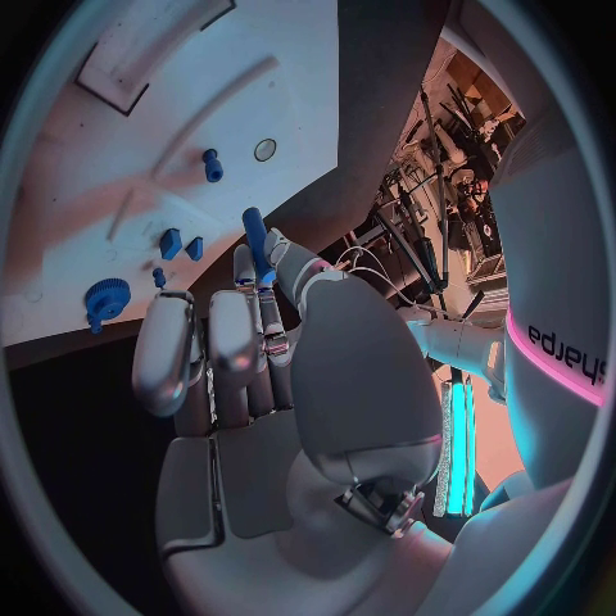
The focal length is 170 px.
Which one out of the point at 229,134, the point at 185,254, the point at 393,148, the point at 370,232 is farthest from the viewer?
the point at 370,232

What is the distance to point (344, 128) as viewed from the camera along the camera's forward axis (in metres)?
0.162

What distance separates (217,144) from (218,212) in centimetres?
7.9

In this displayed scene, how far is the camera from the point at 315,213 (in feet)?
1.098

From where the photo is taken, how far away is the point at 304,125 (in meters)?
0.132

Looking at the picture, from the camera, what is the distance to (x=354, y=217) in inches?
19.43

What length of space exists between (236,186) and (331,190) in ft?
0.619

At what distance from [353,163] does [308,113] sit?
0.144 meters

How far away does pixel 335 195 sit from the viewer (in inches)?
12.16

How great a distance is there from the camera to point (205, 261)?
9.77 inches

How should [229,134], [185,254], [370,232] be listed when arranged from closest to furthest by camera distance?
[229,134] → [185,254] → [370,232]

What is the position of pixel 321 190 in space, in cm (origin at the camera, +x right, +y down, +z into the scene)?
(3.0, -15.6, 26.7)

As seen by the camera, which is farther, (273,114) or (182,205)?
(182,205)

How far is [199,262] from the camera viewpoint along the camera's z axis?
23.8 centimetres

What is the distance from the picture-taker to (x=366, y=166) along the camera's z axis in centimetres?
25.9

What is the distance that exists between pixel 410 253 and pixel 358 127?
1.610ft

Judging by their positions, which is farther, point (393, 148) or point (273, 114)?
point (393, 148)

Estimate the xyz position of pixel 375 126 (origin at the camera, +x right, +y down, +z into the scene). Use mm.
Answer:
(97, -194, 174)

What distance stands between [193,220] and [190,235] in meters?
0.022

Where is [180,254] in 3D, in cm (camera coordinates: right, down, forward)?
(-15.9, -5.4, 18.8)

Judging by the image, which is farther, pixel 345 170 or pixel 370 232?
pixel 370 232

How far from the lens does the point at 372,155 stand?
0.783 ft

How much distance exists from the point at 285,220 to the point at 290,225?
0.033 meters
